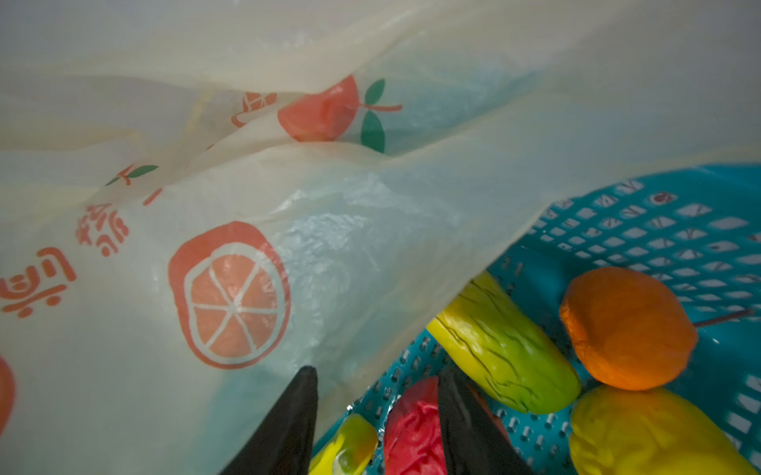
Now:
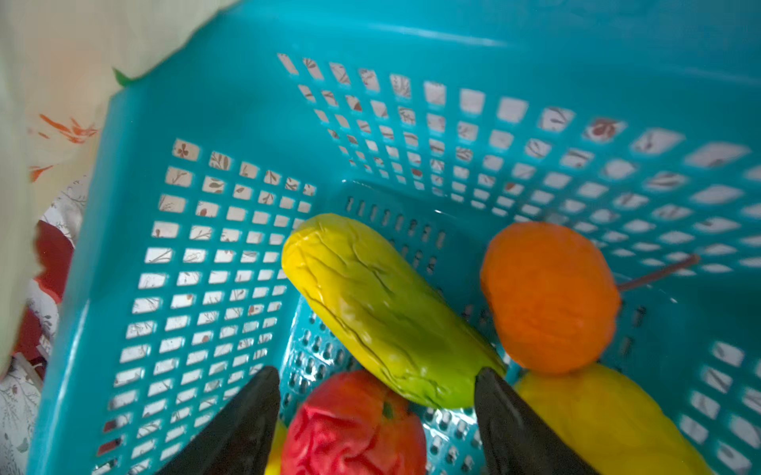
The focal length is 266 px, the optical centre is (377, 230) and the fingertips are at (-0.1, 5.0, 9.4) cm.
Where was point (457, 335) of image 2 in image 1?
[553, 354]
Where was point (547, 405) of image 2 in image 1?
[628, 415]
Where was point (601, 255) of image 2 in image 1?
[673, 299]
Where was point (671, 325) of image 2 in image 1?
[712, 360]
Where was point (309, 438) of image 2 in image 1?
[431, 430]
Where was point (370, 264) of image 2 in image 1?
[484, 288]
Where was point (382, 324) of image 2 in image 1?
[492, 339]
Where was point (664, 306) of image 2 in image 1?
[707, 344]
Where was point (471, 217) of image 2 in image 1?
[539, 249]
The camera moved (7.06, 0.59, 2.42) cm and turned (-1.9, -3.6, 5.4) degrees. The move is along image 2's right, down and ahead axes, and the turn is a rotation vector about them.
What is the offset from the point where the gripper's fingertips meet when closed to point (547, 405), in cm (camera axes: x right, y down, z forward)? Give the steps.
In image 1: (628, 415)
Lens distortion: small
With the camera's turn undone = (628, 415) rotated by (1.9, 3.6, -5.4) degrees = (673, 388)
Parallax in x = 673 - 547 = 126 px
Pixels from centre = 673 - 377 = 296 px
Depth = (focal length · move right - pixels from centre · move ahead) / parallax = (266 · 7.06 - 296 · 2.42) / 126 = (1877.96 - 716.32) / 126 = 1161.64 / 126 = 9.2 cm
Right of the camera ≈ 5.9 cm
Down from the camera ≈ 5.7 cm
Offset = (right, down, depth) - fingertips = (5.9, 5.7, 9.2) - (-0.1, 5.0, 9.4) = (6.0, 0.7, -0.2) cm
Is that point where the fingertips would close? no
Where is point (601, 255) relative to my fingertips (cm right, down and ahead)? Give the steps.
In image 1: (673, 299)
Lens distortion: small
With the camera's turn undone = (673, 299) rotated by (1.9, 3.6, -5.4) degrees = (716, 264)
Parallax in x = 716 - 601 = 115 px
Pixels from centre = 716 - 377 = 339 px
Depth = (focal length · move right - pixels from centre · move ahead) / parallax = (266 · 7.06 - 339 · 2.42) / 115 = (1877.96 - 820.38) / 115 = 1057.58 / 115 = 9.2 cm
Right of the camera = (x - centre x) · depth / focal length = (601 - 377) · 9.2 / 266 = 7.7 cm
Down from the camera = (y - centre y) · depth / focal length = (255 - 230) · 9.2 / 266 = 0.9 cm
Offset = (right, down, depth) - fingertips = (7.7, 0.9, 9.2) - (-0.1, 5.0, 9.4) = (7.8, -4.1, -0.2) cm
Is that point where the fingertips would close? no
